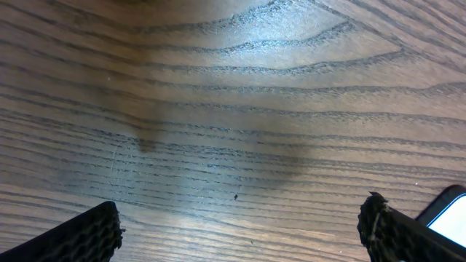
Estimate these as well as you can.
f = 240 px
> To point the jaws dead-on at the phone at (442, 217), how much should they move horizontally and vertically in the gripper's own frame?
0.143 m to the right; 0.050 m down.
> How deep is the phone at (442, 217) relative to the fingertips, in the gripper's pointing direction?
0.047 m.
